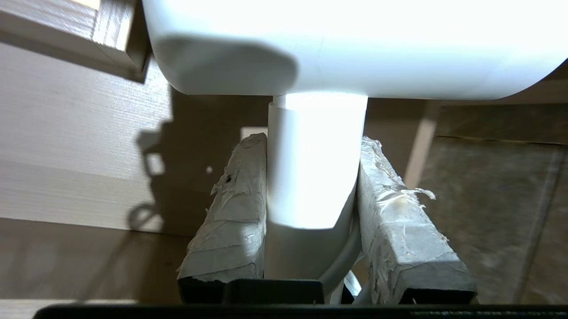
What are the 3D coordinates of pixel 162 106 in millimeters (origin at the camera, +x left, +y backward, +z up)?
(133, -307, 59)

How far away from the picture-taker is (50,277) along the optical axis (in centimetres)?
20.7

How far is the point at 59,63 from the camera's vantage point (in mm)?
271

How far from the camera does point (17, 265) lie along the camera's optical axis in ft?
0.691

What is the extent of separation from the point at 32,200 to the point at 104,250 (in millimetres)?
90

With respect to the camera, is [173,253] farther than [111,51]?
Yes

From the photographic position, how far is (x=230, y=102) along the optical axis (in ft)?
1.088

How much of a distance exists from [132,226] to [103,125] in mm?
110

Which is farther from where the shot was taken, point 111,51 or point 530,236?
point 530,236

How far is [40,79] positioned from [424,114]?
1.213 feet

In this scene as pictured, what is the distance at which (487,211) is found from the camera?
31.8cm

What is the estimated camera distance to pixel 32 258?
22.2 cm

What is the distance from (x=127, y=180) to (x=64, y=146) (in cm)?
6.5

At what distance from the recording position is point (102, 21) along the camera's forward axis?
0.177 meters

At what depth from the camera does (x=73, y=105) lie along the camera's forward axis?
0.278 meters

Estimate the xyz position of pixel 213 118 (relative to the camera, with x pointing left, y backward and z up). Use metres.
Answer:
(0.082, -0.326, 0.049)

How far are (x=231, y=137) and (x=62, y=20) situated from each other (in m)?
0.188

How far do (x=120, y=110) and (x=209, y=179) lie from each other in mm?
117

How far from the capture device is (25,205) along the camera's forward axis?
271 millimetres

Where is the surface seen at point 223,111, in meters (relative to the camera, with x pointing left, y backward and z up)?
(0.071, -0.329, 0.057)
